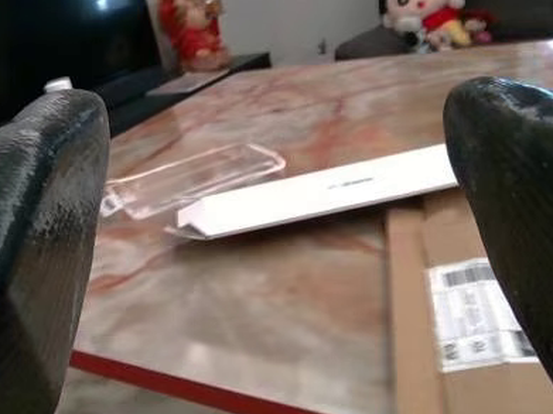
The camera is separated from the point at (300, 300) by 38.4 centimetres.
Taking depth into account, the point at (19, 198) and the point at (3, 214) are 0.3 centimetres apart.
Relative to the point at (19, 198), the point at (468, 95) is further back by 3.5 centimetres.
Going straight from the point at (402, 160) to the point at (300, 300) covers 16.9 centimetres.
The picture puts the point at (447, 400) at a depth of 28.1 centimetres.
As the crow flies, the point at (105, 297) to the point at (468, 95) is 38.0 centimetres.
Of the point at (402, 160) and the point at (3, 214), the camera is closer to the point at (3, 214).
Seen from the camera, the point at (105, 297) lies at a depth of 42.9 centimetres.
